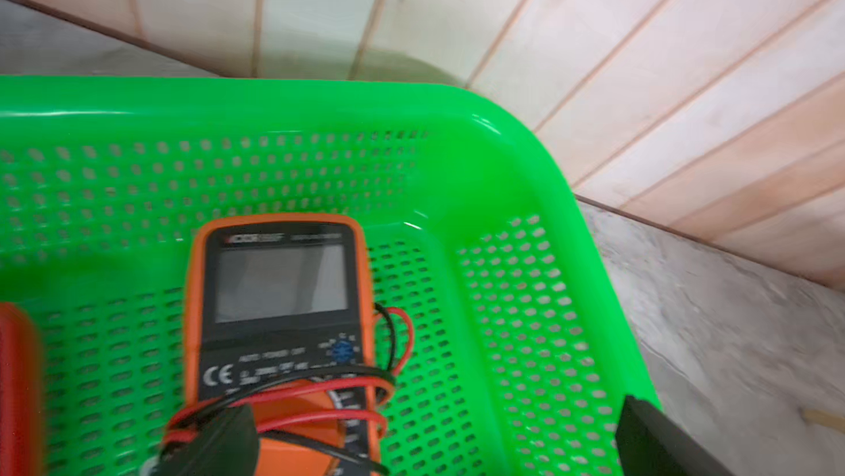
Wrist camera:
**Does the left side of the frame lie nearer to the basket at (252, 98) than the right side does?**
Yes

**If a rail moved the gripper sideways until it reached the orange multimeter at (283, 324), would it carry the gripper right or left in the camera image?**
Left

